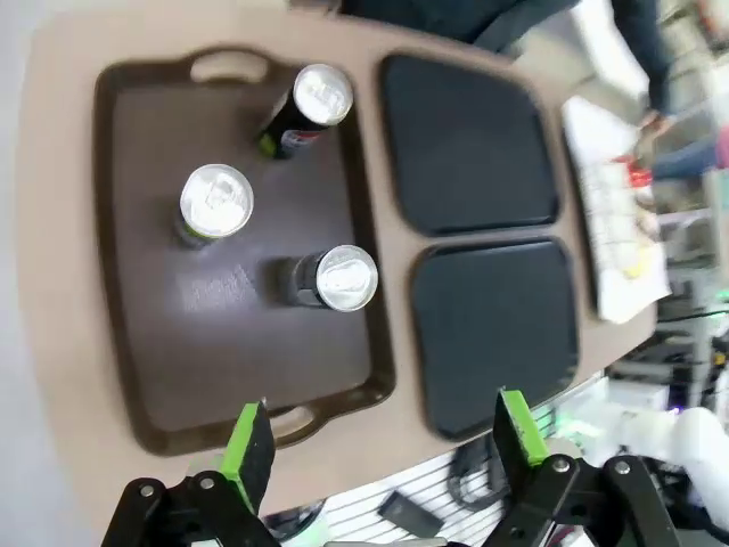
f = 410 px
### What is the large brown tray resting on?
A beige table

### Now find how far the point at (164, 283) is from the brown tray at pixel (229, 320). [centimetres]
7.5 cm

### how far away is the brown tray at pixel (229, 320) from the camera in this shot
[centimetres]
39.3 cm

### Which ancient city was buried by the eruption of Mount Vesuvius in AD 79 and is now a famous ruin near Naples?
The Roman city of Pompeii was buried by that eruption.

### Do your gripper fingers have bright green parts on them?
Yes, both of my gripper fingers have bright green parts.

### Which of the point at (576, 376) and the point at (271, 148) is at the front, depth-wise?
The point at (271, 148)

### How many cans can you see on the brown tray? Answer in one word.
Three

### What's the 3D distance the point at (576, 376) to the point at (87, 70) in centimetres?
86.7 cm

